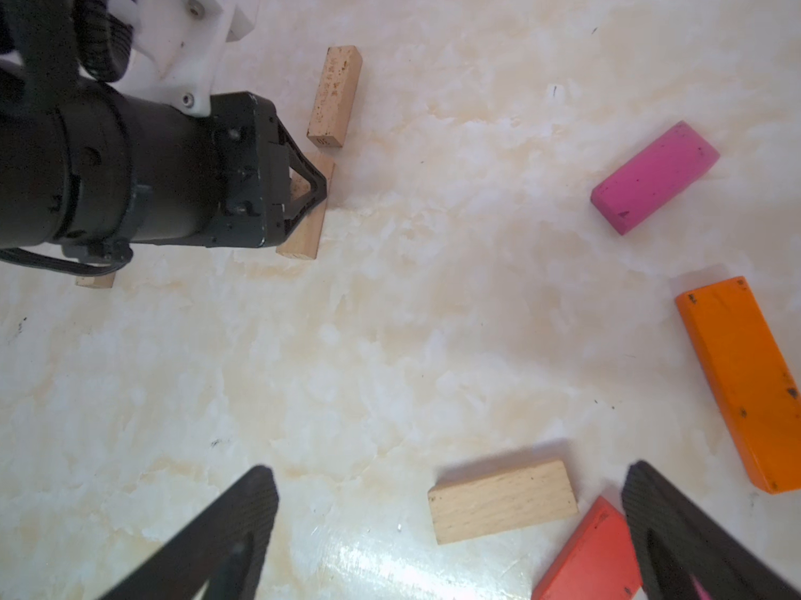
Prompt: How wide should I open the fingers to get around the magenta block seen at (656, 177)? Tell me briefly.
Response: roughly 1.2 inches

Prompt: How far away from the viewer does the orange block seen at (755, 382) sit? Answer in a sentence.
Response: It's about 6.6 inches away.

Prompt: How far does the camera sit from the red block seen at (592, 553)? Tell me briefly.
Response: About 6.7 inches.

Prompt: Give me the range from the camera to the plain block seen at (504, 500). Tell me briefly.
Response: 7.4 inches from the camera.

